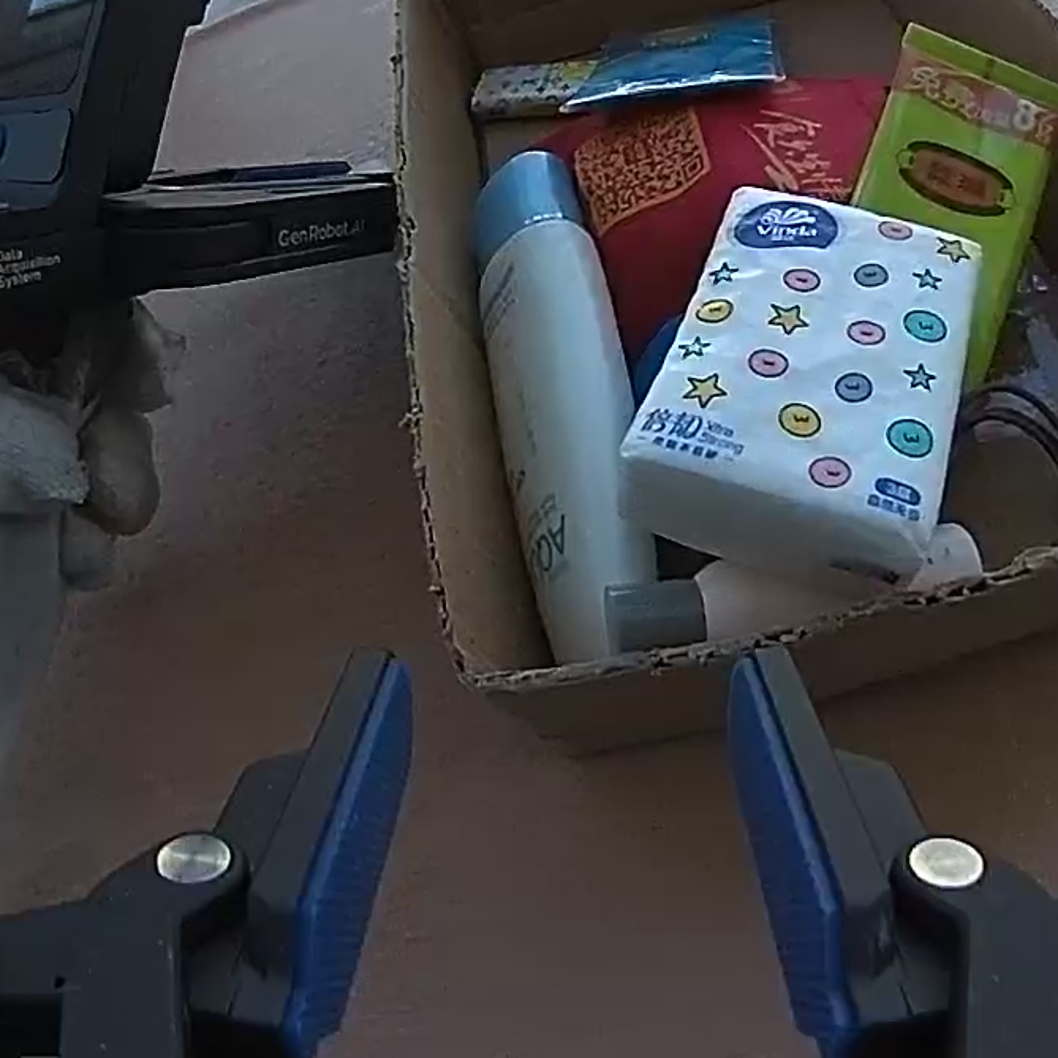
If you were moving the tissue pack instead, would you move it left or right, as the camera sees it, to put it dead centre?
left
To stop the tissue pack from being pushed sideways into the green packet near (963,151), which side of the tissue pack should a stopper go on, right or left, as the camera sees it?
right
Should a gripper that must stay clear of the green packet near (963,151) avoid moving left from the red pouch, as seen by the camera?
no
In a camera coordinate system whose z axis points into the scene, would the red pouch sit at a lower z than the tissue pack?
no
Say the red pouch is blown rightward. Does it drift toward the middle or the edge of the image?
the edge
